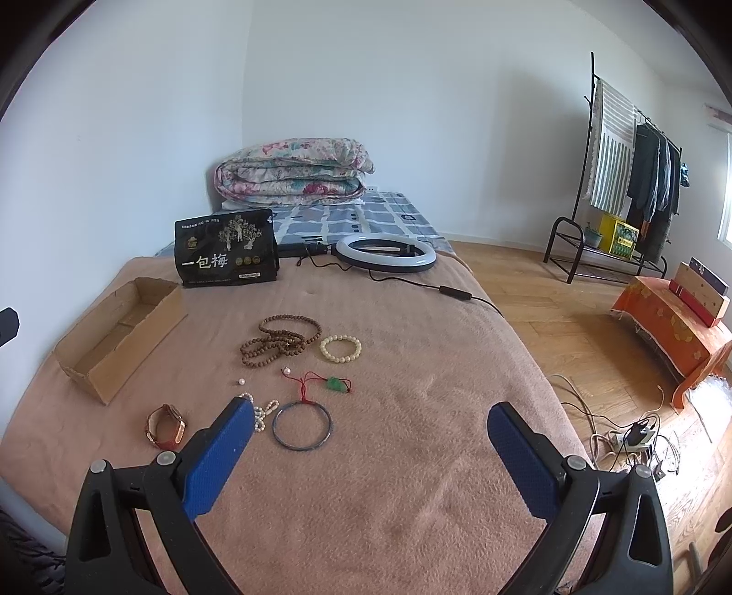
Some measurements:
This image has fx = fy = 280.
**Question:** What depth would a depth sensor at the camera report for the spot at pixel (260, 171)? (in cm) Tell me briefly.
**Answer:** About 109.7 cm.

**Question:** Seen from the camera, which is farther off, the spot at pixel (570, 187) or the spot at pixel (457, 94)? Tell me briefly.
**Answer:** The spot at pixel (570, 187).

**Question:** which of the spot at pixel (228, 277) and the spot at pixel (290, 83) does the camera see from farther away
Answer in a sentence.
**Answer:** The spot at pixel (290, 83) sits farther back.

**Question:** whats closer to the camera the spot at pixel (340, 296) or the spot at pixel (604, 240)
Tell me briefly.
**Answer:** Closer: the spot at pixel (340, 296)

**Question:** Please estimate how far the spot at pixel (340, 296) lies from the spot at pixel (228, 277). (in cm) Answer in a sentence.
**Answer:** I'd say 25.0 cm.

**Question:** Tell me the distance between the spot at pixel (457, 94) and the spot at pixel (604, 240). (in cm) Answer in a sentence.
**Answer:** It comes to 141.9 cm.

